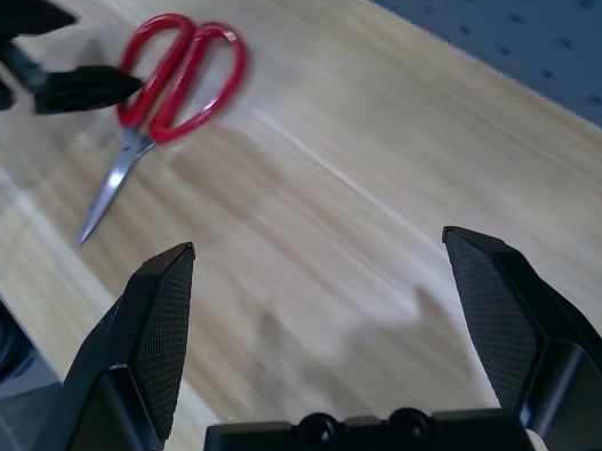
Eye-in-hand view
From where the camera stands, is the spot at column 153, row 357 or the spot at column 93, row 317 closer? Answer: the spot at column 153, row 357
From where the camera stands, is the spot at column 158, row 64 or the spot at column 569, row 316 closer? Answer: the spot at column 569, row 316
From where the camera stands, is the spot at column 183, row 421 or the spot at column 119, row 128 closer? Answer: the spot at column 183, row 421
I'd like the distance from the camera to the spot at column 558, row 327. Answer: about 8.2cm
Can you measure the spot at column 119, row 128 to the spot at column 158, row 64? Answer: about 4.9cm
